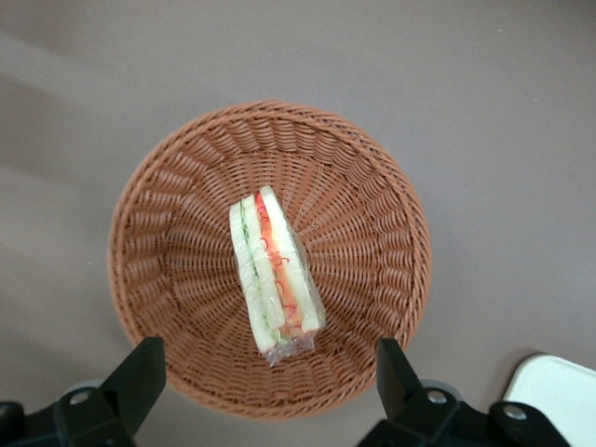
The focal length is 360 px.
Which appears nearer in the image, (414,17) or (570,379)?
(414,17)

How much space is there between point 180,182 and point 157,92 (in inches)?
3.90

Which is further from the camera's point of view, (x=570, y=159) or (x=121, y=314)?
(x=570, y=159)

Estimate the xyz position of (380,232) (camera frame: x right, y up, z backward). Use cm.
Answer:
(8.1, -0.4, -36.5)

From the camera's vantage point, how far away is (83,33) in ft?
1.180

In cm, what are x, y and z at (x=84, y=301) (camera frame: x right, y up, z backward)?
(-23.1, -7.8, -38.4)

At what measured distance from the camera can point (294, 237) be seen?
11.67 inches

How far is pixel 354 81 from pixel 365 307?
232 millimetres

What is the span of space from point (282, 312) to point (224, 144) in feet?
0.562

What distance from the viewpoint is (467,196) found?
0.378m

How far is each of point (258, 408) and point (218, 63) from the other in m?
0.340

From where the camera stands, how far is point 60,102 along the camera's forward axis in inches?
14.38

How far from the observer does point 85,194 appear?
0.374 metres

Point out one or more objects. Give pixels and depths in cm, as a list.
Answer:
- sandwich [273,271]: 27.6 cm
- basket [176,186]: 34.9 cm

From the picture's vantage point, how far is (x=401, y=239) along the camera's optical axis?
339 mm

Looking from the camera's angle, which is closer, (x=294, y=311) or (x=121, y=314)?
(x=294, y=311)

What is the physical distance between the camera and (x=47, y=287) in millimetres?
382

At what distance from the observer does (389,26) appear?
0.362 m
